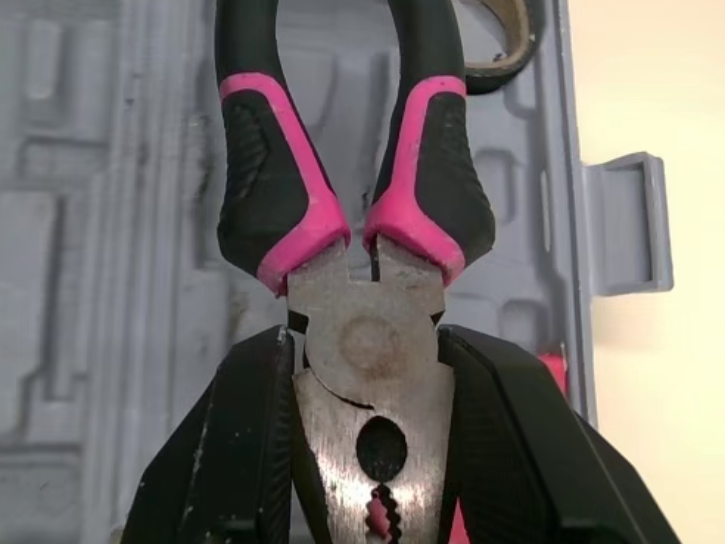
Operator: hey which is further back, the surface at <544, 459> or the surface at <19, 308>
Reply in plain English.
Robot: The more distant is the surface at <19, 308>.
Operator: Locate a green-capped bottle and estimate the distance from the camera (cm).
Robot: I can't answer that: there isn't a green-capped bottle in the photo.
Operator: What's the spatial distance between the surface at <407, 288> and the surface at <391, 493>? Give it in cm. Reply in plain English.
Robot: Just about 3.1cm.
